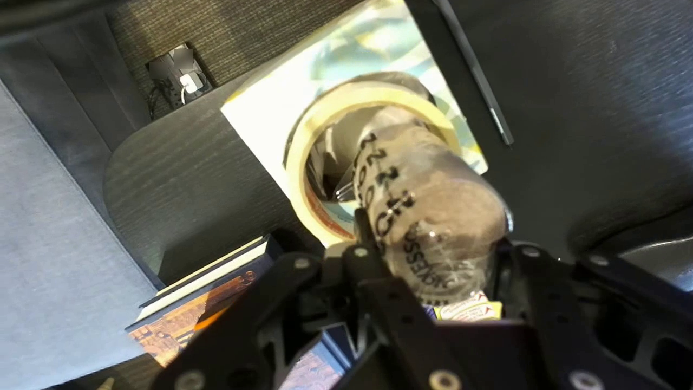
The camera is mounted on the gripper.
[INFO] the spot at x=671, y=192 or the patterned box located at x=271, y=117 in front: the patterned box located at x=271, y=117
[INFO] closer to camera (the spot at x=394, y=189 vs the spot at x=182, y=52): the spot at x=394, y=189
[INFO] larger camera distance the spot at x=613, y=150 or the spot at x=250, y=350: the spot at x=613, y=150
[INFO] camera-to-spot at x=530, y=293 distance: 10cm
